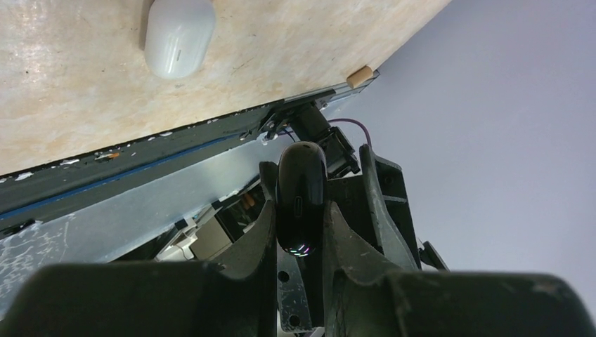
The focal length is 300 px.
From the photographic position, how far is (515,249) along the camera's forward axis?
722 millimetres

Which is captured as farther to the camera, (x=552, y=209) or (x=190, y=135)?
(x=552, y=209)

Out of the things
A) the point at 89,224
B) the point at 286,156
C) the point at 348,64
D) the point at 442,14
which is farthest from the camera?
the point at 442,14

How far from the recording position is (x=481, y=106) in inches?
26.08

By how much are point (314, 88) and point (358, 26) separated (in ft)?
0.496

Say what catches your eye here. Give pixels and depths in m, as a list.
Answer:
- white pod (179, 35): 0.175 m

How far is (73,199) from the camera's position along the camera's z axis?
31.6cm

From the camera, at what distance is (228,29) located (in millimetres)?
237

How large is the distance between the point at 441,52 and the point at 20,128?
28.50 inches

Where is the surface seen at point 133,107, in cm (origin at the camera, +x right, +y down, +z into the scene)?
(-14.1, -5.1, 25.2)

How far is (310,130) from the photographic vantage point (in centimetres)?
54.5

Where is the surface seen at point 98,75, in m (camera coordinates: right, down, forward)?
(-0.133, -0.061, 0.196)

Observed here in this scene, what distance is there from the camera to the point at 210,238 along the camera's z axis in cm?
455.6

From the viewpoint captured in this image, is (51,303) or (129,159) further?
(129,159)

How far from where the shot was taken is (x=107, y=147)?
282 mm

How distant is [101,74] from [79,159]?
0.365 feet

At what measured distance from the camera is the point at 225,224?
427.6 cm

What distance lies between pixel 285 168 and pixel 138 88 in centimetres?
17.0
